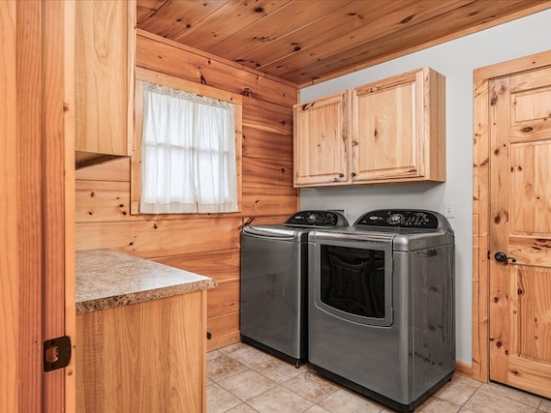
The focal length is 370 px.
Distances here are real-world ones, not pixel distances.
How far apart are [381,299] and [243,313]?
1350mm

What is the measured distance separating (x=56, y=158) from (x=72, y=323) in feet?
0.93

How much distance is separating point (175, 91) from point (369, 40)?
4.85ft

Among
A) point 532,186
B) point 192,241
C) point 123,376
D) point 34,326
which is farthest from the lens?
point 192,241

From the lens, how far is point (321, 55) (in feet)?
9.74

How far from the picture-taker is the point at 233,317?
123 inches

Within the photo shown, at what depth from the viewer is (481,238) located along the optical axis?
97.7 inches

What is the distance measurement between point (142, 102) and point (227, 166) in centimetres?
81

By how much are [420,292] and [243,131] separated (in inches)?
75.6

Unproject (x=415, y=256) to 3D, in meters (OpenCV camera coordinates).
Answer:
(0.82, 0.29, 2.15)

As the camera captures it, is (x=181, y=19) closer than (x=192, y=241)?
Yes

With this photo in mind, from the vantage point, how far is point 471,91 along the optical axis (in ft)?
8.39

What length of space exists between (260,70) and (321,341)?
234 cm

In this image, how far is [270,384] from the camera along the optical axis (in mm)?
2428

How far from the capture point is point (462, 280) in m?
2.58

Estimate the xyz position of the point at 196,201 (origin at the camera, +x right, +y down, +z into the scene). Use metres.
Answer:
(-0.62, -0.04, 2.82)

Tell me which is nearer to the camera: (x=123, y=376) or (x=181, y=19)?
(x=123, y=376)

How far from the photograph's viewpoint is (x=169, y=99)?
2670mm

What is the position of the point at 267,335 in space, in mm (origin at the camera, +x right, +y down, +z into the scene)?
(-62, 1015, 2880)

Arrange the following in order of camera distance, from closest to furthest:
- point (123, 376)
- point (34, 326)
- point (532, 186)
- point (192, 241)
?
point (34, 326), point (123, 376), point (532, 186), point (192, 241)

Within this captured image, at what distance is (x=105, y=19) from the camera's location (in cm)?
99

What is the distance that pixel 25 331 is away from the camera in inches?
22.0
